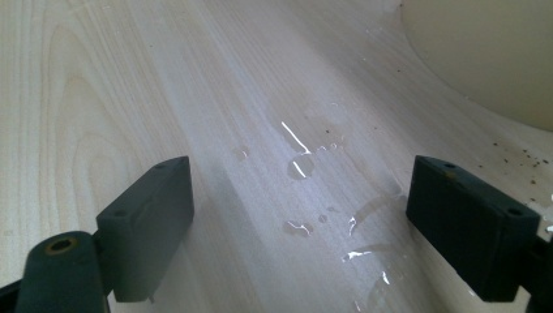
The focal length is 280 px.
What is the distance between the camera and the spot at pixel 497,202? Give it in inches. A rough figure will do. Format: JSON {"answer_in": 2}
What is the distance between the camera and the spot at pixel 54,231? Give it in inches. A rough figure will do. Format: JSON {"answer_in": 4}
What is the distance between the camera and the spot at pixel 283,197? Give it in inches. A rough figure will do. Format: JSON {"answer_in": 4}
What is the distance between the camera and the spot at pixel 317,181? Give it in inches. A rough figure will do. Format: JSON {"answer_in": 4}
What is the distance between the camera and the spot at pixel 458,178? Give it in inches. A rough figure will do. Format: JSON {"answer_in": 3}
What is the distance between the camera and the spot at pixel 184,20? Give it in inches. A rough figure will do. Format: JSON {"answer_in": 6}
